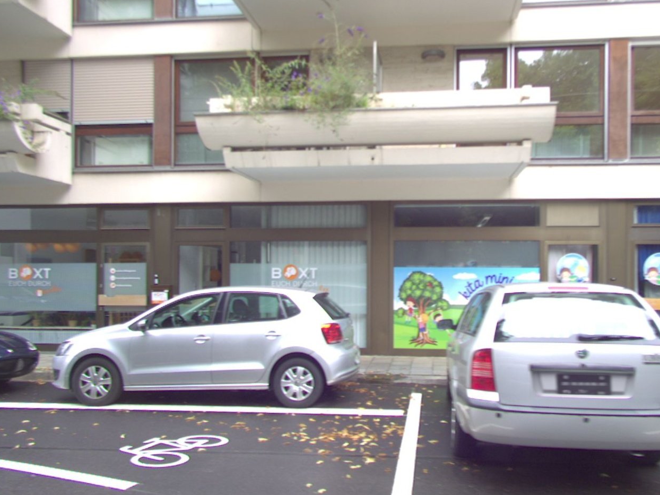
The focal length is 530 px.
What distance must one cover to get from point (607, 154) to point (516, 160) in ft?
7.91

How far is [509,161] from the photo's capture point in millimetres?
7837

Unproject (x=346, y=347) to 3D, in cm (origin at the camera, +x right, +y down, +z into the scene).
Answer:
(21, 121, 652)

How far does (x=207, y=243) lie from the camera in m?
10.3

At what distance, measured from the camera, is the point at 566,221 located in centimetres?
914

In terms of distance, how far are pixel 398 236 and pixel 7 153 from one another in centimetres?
665

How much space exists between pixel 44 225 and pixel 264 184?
6.49m

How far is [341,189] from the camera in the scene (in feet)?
31.9

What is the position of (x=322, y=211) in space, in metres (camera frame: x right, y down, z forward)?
(-0.13, -0.64, 10.07)

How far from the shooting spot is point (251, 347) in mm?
6314

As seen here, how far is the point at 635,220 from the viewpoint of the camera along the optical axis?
8.74 metres

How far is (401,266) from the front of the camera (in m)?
9.54

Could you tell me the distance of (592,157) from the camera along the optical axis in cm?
896

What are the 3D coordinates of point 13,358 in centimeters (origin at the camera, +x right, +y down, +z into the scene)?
(-421, 146, 753)

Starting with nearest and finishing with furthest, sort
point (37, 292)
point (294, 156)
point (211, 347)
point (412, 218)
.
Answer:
point (211, 347) < point (294, 156) < point (37, 292) < point (412, 218)

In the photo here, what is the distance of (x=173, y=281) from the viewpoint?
10.4m

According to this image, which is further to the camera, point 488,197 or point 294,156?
point 488,197

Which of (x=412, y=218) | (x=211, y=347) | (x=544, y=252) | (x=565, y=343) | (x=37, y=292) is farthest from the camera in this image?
(x=412, y=218)

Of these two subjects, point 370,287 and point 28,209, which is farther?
point 28,209

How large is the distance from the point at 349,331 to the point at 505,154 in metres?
3.62

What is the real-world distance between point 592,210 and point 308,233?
517 cm

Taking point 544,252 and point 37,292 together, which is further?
point 37,292

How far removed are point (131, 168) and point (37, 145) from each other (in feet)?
5.02
